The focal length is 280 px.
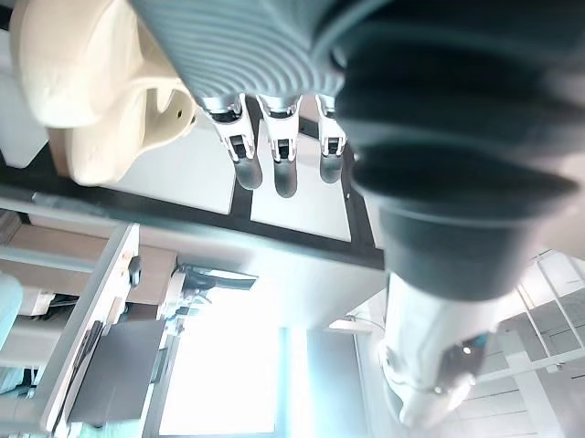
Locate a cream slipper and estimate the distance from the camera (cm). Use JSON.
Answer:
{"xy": [101, 82], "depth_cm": 18.9}

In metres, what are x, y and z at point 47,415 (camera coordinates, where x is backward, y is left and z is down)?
(-0.652, 0.619, 0.465)

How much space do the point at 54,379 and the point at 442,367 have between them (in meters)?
0.973

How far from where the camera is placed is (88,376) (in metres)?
0.827

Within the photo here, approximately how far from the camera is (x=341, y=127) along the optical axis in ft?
0.207

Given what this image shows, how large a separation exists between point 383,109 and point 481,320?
54 mm

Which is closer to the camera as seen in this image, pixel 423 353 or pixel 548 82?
pixel 548 82

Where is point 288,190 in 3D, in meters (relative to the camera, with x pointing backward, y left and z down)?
(-0.161, 0.008, -0.021)

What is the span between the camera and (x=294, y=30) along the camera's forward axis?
5.5 cm

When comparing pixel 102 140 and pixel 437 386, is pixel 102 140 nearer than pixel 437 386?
No

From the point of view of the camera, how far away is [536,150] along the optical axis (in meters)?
0.049

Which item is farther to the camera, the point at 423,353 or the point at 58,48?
the point at 58,48

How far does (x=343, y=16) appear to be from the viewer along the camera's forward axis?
51mm

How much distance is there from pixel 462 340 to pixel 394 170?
4.7cm

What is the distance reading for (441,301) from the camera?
63 millimetres

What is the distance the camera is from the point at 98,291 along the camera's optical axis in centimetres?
81.8

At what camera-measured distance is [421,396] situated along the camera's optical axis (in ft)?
0.257
